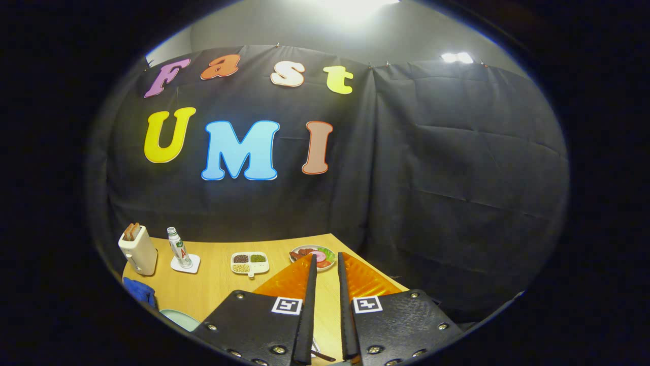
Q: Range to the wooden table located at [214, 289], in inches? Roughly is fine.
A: 15 in
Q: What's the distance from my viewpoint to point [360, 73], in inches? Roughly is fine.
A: 35 in
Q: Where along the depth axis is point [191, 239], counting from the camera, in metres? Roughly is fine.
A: 0.62 m
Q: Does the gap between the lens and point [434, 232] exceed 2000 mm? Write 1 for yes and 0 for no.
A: 0
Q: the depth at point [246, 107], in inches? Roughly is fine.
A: 26 in
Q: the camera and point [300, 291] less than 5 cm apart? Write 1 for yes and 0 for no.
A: 0
